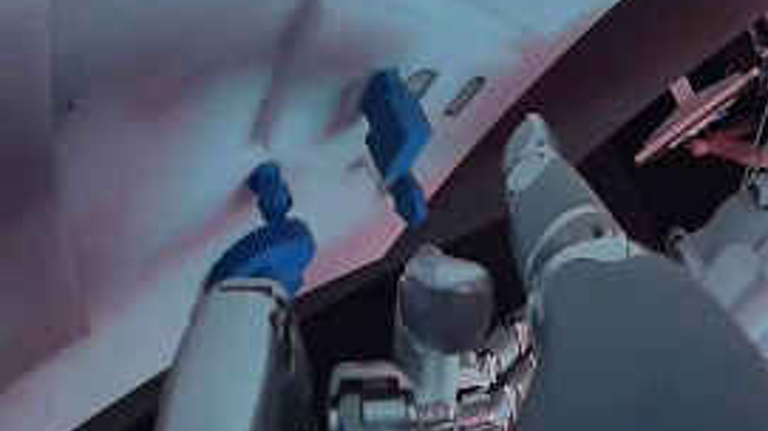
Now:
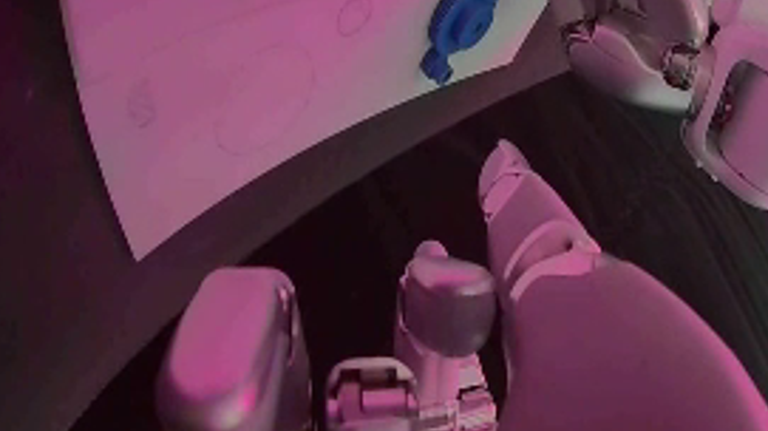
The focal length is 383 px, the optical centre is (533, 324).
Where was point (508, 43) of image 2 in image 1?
[370, 247]
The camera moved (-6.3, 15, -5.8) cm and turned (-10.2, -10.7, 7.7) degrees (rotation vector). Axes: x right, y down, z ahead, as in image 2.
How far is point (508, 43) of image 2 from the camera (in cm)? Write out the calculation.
In image 1: (370, 247)
Lens distortion: too large to triangulate
Depth by eye ~ 36.8 cm
